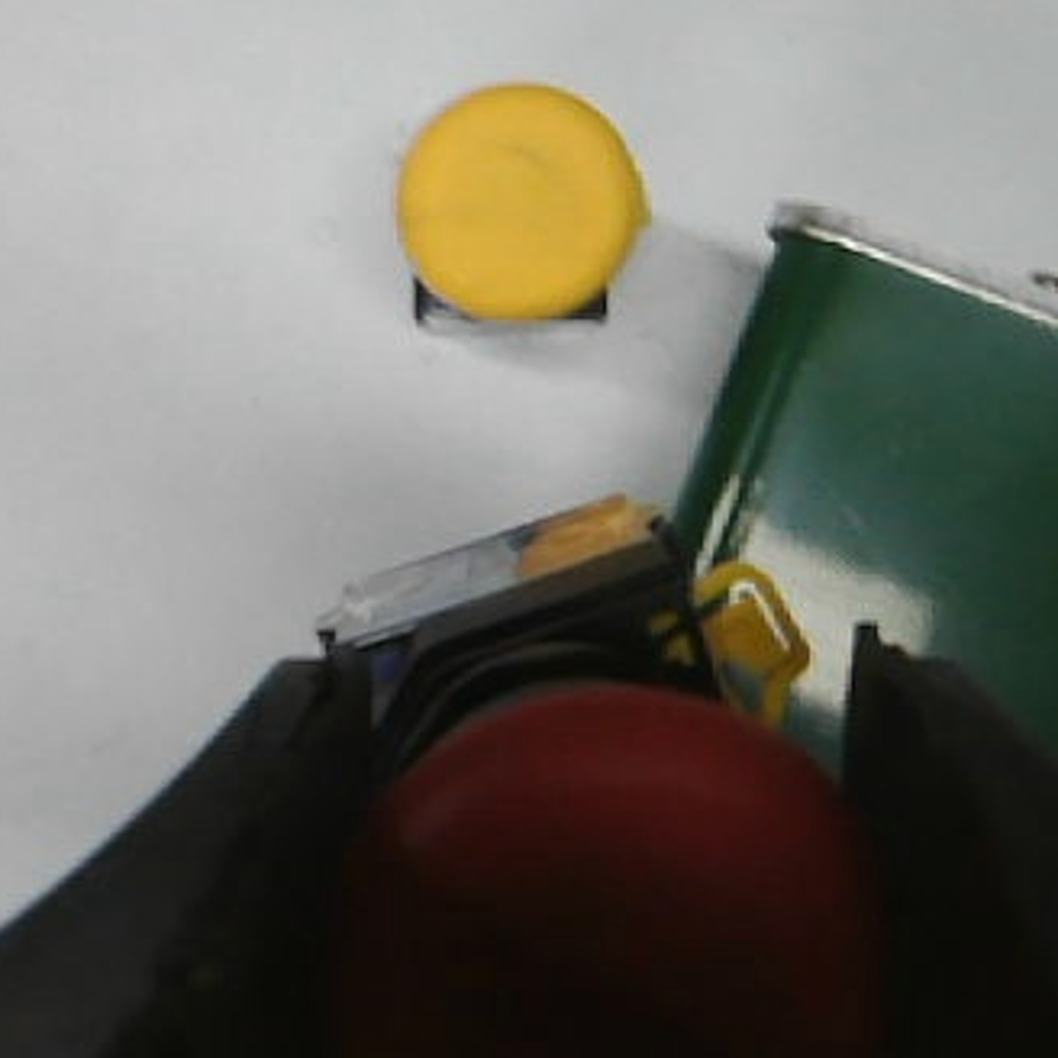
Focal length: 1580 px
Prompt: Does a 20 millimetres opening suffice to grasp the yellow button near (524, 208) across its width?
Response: no

